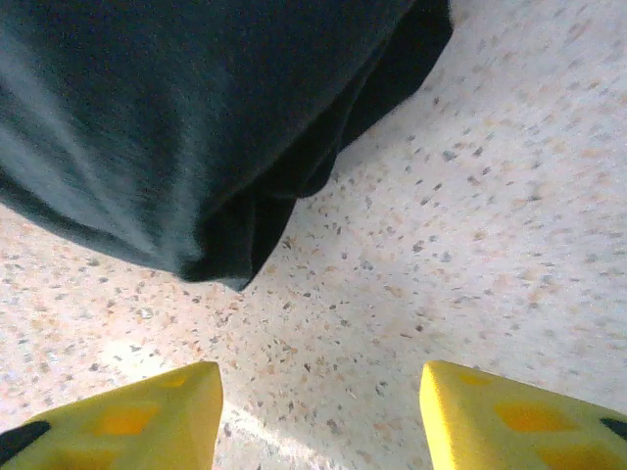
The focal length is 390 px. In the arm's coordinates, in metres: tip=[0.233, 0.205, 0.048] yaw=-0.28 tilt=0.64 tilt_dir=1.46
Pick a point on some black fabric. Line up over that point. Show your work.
Black fabric: at (168, 127)
Going straight down, the gripper lands at: (335, 359)
Gap right in the picture ≈ -0.021 m
Gap up in the picture ≈ 0.048 m
Picture right, in the arm's axes = (cos(yaw), sin(yaw)) = (cos(-0.28), sin(-0.28)) = (0.961, -0.276)
Picture up, in the arm's axes = (-sin(yaw), cos(yaw)) = (0.276, 0.961)
Move = gap right × picture right + gap up × picture up = -0.021 × (0.961, -0.276) + 0.048 × (0.276, 0.961) = (-0.007, 0.052) m
Goal = tip + move = (0.233, 0.205) + (-0.007, 0.052) = (0.226, 0.257) m
Length of the move = √((-0.007)² + 0.052²) = 0.052 m
Lined up already (within 0.02 m)? 0.052 ≥ 0.02, so no
